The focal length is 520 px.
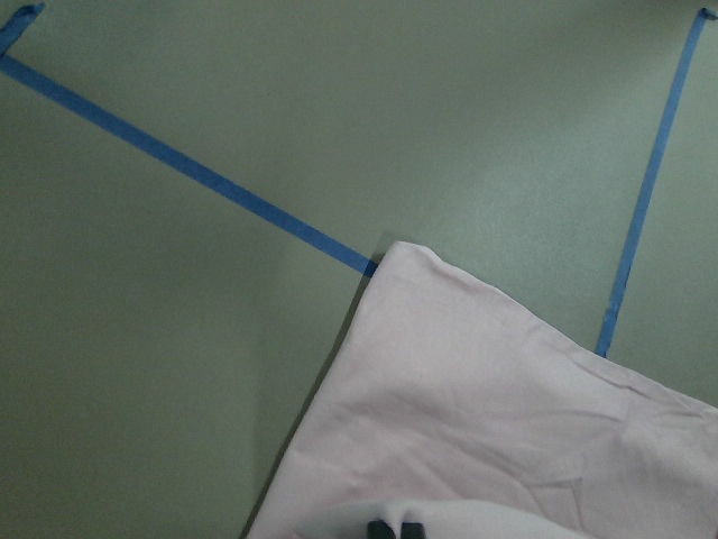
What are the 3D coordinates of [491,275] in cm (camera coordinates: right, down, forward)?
(8.4, 0.2, 33.2)

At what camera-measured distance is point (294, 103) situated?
1.057 ft

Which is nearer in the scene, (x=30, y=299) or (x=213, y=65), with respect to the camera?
(x=30, y=299)

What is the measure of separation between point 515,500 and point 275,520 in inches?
5.47

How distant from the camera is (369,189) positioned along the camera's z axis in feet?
1.043

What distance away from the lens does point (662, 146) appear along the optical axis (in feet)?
1.293

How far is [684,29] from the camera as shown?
0.428 metres

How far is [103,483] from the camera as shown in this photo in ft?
0.830

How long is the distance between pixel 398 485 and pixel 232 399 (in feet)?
0.338

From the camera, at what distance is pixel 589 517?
0.314m

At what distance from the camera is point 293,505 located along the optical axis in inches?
10.69

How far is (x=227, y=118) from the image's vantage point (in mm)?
309

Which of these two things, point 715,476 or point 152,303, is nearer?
point 152,303

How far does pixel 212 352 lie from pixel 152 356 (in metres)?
0.030

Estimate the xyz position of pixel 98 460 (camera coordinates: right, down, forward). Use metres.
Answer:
(-0.128, 0.092, 0.255)

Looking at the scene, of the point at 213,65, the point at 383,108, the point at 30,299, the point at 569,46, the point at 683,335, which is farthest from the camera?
the point at 569,46

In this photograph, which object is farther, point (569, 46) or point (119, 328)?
point (569, 46)

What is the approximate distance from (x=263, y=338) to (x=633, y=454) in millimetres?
244

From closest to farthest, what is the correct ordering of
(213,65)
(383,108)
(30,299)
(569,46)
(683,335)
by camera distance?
(30,299)
(213,65)
(383,108)
(683,335)
(569,46)

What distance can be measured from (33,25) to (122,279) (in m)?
0.155

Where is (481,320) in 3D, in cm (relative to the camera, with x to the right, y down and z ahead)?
(7.5, 3.0, 32.2)

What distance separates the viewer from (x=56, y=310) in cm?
26.5

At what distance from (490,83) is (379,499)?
0.279 meters
